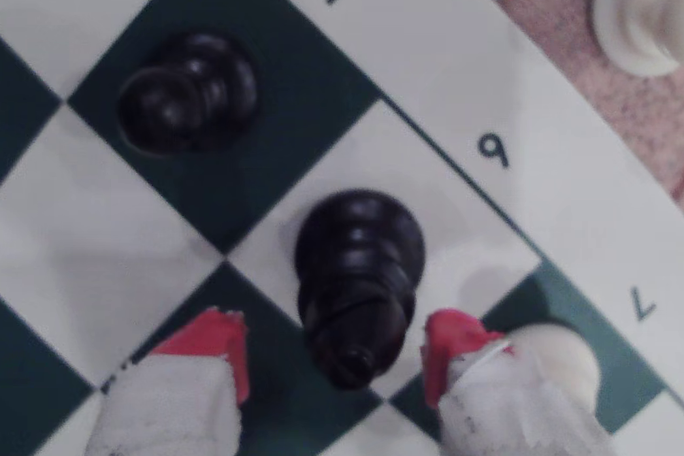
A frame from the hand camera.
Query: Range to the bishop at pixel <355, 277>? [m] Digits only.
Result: 0.11
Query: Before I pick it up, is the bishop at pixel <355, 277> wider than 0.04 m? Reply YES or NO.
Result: NO
